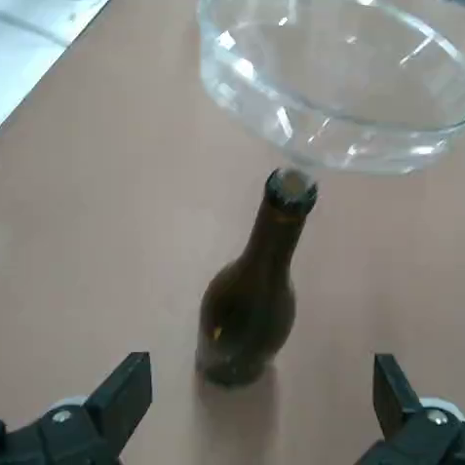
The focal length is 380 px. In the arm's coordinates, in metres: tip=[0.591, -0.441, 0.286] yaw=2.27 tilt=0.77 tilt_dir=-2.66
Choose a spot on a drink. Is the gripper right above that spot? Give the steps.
Drink: at (249, 299)
Spot straight below the gripper: (221, 444)
Offset right in the picture ≈ 0.001 m
Offset up in the picture ≈ 0.077 m
Picture right, in the arm's axes = (cos(yaw), sin(yaw)) = (cos(2.27), sin(2.27)) = (-0.644, 0.765)
Picture up, in the arm's axes = (-sin(yaw), cos(yaw)) = (-0.765, -0.644)
Move = offset right × picture right + offset up × picture up = 0.001 × (-0.644, 0.765) + 0.077 × (-0.765, -0.644) = (-0.060, -0.049) m
Goal = tip + move = (0.591, -0.441) + (-0.060, -0.049) = (0.531, -0.490) m
Distance to move = √((-0.060)² + (-0.049)²) = 0.077 m
Lined up (within 0.02 m)? 0.077 ≥ 0.02, so no
